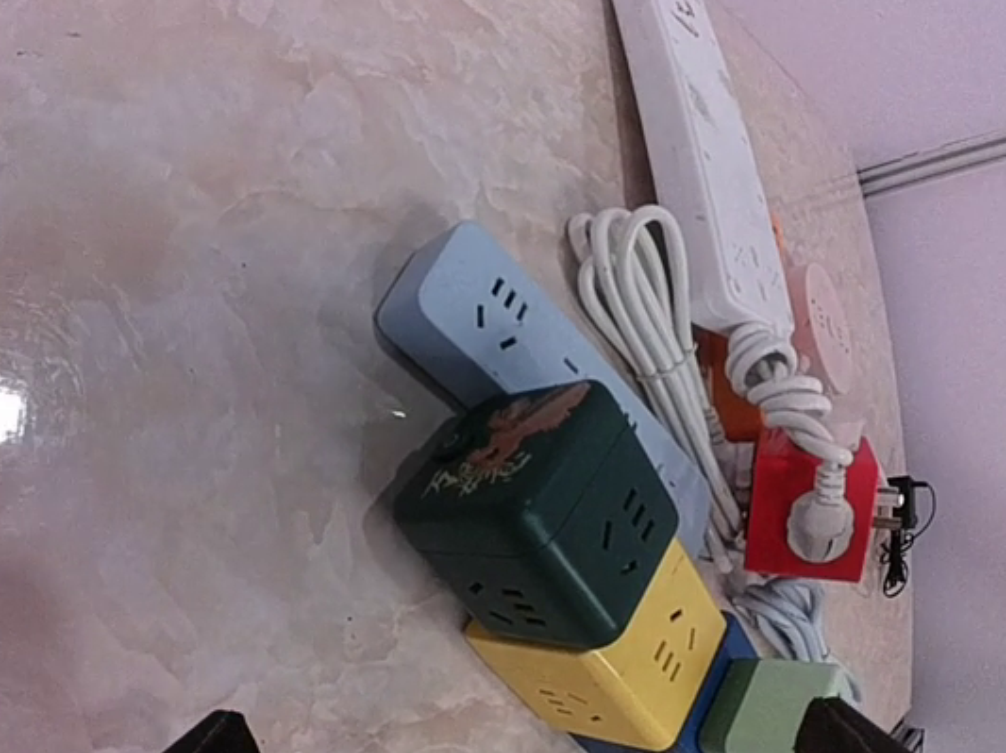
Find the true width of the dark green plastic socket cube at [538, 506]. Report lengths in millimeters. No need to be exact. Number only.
70

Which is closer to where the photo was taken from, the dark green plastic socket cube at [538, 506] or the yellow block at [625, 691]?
dark green plastic socket cube

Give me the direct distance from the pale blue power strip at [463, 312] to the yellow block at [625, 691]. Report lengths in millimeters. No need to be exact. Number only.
128

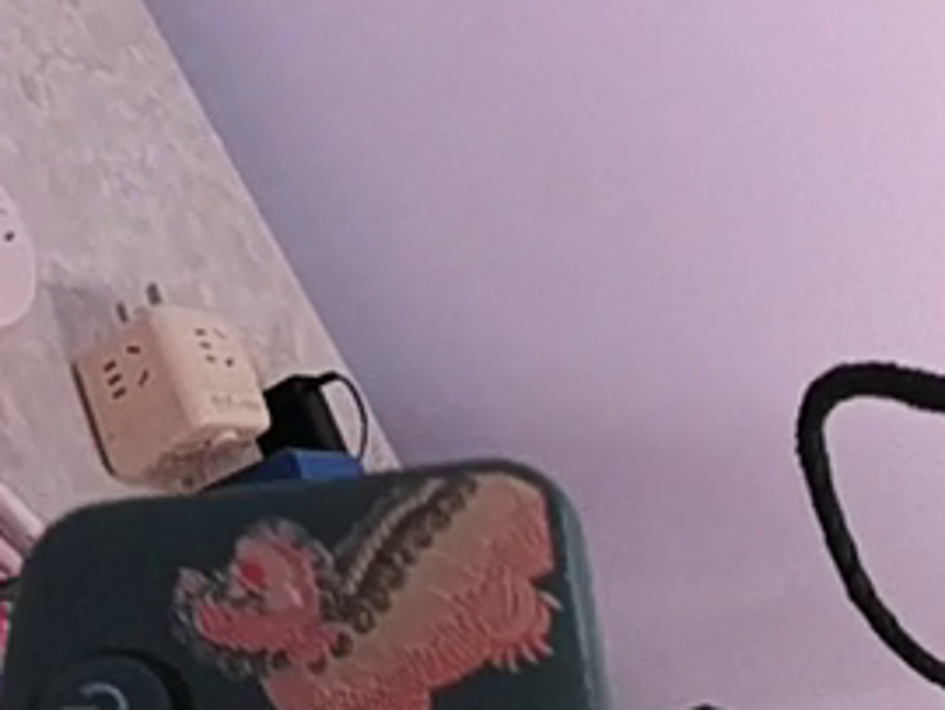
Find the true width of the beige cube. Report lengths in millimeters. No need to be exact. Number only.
74

